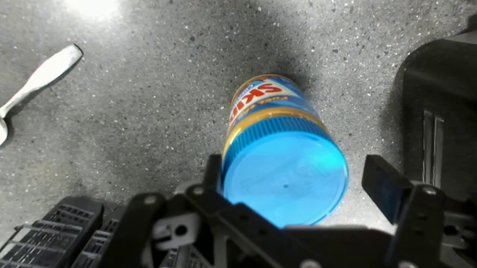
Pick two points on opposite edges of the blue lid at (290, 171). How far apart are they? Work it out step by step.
True size ≈ 6.9 cm
Edges: (233, 141), (341, 198)
Size in the image = √((341 − 233)² + (198 − 141)²) = 122 px
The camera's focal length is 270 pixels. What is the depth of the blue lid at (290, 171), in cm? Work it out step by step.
Depth = focal length × true size ÷ size in the image = 270 × 6.9 ÷ 122 = 15.3 cm
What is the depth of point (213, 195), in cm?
11.3
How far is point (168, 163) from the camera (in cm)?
29.8
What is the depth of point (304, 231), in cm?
9.4
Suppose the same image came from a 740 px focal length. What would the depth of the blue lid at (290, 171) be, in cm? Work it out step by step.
Depth = focal length × true size ÷ size in the image = 740 × 6.9 ÷ 122 = 41.9 cm
